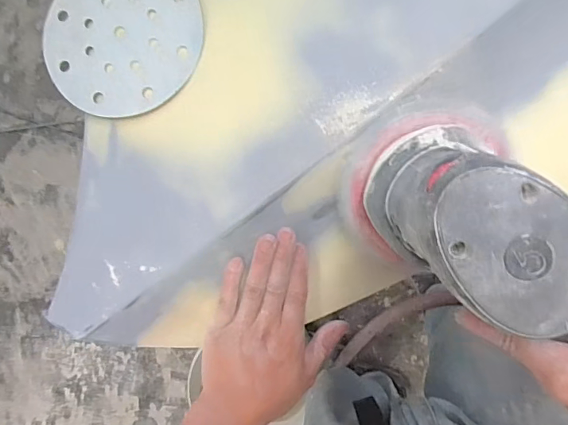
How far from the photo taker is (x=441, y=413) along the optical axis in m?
0.51

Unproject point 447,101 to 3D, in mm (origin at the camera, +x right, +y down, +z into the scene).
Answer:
(131, -89, 351)

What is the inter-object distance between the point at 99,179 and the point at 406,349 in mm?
1127

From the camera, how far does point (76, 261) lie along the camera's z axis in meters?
0.39

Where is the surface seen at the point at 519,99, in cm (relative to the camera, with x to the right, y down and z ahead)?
(19.2, -9.2, 35.8)

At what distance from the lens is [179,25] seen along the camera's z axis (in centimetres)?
37.0

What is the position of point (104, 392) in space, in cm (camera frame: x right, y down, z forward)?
(-54.7, 54.6, 136.0)

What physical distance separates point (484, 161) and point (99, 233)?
31.1 centimetres

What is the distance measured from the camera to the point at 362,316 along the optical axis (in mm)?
1308

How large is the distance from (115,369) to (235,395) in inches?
45.49

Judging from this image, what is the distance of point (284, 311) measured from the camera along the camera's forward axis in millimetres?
392

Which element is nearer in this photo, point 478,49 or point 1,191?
point 478,49

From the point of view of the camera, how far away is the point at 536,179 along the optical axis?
0.655 ft

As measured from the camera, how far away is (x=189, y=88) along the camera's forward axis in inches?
14.78

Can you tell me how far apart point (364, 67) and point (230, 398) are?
30.1 cm

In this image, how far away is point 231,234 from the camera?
0.37m

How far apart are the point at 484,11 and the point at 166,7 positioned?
0.26 metres

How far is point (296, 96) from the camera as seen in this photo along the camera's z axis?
0.36m

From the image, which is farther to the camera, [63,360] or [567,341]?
[63,360]

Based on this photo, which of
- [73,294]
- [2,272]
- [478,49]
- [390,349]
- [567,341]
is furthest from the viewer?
[2,272]

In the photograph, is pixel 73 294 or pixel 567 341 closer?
pixel 567 341

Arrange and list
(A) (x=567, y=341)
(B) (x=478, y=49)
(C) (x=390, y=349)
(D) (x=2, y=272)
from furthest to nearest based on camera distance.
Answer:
(D) (x=2, y=272) → (C) (x=390, y=349) → (B) (x=478, y=49) → (A) (x=567, y=341)

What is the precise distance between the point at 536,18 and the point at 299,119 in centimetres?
20.5
